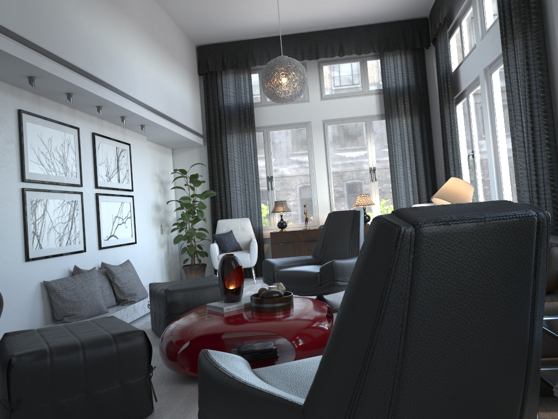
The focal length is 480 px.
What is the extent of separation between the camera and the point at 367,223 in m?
6.20

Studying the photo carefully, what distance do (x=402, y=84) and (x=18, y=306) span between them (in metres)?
5.18

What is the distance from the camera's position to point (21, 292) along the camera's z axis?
3336mm

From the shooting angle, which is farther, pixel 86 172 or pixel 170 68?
pixel 170 68

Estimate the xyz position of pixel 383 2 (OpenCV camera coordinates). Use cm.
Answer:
(127, -229, 590)

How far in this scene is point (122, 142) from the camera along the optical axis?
5071 mm

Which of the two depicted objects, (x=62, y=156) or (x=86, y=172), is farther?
(x=86, y=172)

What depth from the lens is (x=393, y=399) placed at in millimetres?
873

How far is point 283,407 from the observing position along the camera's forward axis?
103cm

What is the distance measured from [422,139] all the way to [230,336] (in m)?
4.19

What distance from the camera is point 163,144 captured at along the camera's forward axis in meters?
6.51

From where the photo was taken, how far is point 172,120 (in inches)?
224

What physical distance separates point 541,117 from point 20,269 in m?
3.76

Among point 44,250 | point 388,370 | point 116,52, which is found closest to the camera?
point 388,370

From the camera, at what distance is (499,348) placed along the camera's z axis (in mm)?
930

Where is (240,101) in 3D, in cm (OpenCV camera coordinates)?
(-54, -123, 671)

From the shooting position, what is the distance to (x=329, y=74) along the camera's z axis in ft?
22.1

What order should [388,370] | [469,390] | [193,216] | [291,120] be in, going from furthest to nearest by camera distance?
1. [291,120]
2. [193,216]
3. [469,390]
4. [388,370]

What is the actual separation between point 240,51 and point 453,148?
3.14 m

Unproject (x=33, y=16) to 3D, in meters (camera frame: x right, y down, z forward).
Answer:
(-1.57, -1.11, 3.09)

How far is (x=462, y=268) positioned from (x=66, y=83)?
131 inches

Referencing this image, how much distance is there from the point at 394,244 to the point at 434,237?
73 millimetres

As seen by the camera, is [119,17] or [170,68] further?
[170,68]
